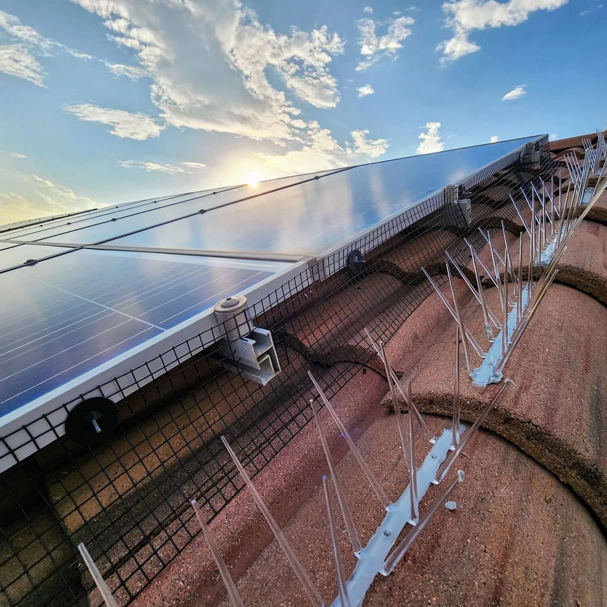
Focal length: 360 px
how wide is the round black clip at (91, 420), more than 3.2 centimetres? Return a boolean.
true

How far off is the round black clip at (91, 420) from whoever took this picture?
Depth: 27.0 centimetres.

